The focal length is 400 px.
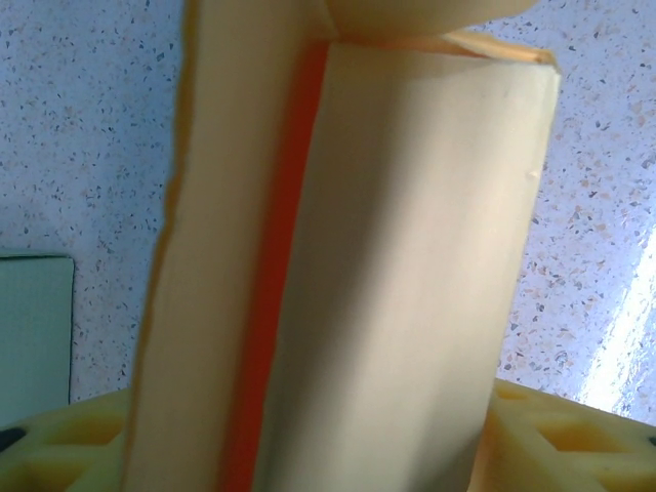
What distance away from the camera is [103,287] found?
0.21 m

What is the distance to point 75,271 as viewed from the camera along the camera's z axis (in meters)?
0.21

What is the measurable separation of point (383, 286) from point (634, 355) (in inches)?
5.65

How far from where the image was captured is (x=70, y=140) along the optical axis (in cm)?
20.9

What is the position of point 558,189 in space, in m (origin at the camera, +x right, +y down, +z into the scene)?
(0.089, -0.022, 0.153)

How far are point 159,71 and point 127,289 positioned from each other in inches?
4.34

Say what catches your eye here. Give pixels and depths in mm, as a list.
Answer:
- box [410,256]: 59 mm
- green sheet [31,338]: 188 mm

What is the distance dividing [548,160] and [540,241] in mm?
31

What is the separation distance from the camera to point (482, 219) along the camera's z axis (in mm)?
61

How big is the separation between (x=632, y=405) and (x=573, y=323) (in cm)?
3.6

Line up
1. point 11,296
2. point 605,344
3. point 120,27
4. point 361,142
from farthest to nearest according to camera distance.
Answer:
point 120,27 > point 11,296 > point 605,344 > point 361,142

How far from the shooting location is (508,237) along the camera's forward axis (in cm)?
6.2

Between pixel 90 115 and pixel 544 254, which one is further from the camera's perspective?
pixel 90 115

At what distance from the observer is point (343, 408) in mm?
59

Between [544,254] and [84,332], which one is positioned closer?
[544,254]

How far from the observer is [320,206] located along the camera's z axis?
5.8 cm

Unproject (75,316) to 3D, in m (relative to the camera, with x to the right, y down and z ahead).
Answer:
(-0.135, 0.038, 0.211)

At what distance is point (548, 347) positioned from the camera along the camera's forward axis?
15.5 centimetres
